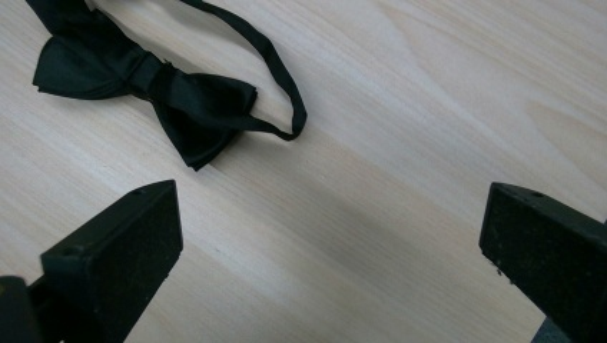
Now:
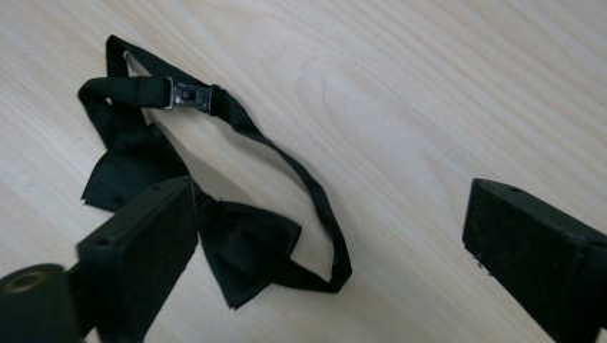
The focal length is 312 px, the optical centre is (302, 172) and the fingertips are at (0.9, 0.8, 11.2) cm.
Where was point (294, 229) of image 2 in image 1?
[249, 90]
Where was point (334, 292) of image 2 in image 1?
[290, 139]
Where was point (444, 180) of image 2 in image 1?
[402, 26]
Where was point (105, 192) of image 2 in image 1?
[56, 75]
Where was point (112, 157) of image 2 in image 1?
[57, 39]
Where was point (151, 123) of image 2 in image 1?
[94, 9]
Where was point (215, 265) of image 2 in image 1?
[166, 123]
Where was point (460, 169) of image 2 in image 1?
[418, 11]
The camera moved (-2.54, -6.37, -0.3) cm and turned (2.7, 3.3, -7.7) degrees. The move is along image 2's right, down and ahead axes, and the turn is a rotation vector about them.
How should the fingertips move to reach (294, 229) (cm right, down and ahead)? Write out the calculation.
Match in image 1: (249, 90)
Lens distortion: small
With the camera's turn undone = (249, 90) rotated by (-2.7, -3.3, 7.7) degrees = (242, 97)
Parallax in y = 97 − 229 = -132 px
Pixels from centre = 97 − 172 = -75 px
Depth = (focal length × move down − pixels from centre × move ahead) / parallax = (312 × (-6.37) − (-75) × (-0.3)) / (-132) = (-1987.44 − 22.5) / (-132) = -2009.94 / (-132) = 15.2 cm
Right of the camera = (x − centre x) × depth / focal length = (294 − 302) × 15.2 / 312 = -0.4 cm
Down from the camera = (y − centre y) × depth / focal length = (229 − 172) × 15.2 / 312 = 2.8 cm
Offset = (right, down, depth) − fingertips = (-0.4, 2.8, 15.2) − (0.9, 0.8, 11.2) = (-1.3, 2.0, 4.0) cm
Is that point where the fingertips would close? no
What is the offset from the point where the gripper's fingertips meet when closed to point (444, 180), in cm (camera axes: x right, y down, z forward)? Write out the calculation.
Match in image 1: (402, 26)
Lens distortion: small
With the camera's turn undone = (402, 26) rotated by (-2.7, -3.3, 7.7) degrees = (398, 59)
Parallax in y = 59 − 180 = -121 px
Pixels from centre = 59 − 172 = -113 px
Depth = (focal length × move down − pixels from centre × move ahead) / parallax = (312 × (-6.37) − (-113) × (-0.3)) / (-121) = (-1987.44 − 33.9) / (-121) = -2021.34 / (-121) = 16.7 cm
Right of the camera = (x − centre x) × depth / focal length = (444 − 302) × 16.7 / 312 = 7.6 cm
Down from the camera = (y − centre y) × depth / focal length = (180 − 172) × 16.7 / 312 = 0.4 cm
Offset = (right, down, depth) − fingertips = (7.6, 0.4, 16.7) − (0.9, 0.8, 11.2) = (6.7, -0.4, 5.5) cm
Is that point where the fingertips would close? no
